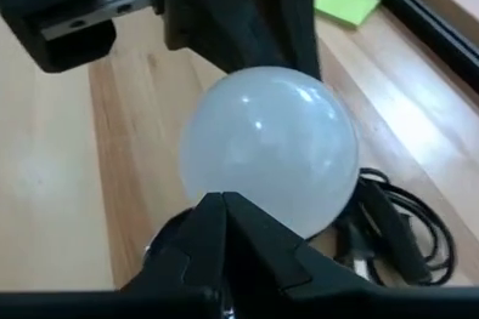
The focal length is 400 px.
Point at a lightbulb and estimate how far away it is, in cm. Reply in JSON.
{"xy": [268, 137], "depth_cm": 13.0}
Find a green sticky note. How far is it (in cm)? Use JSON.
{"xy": [344, 3], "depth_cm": 43.3}
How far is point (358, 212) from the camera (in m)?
0.250
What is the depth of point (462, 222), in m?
0.263
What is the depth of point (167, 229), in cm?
24.5
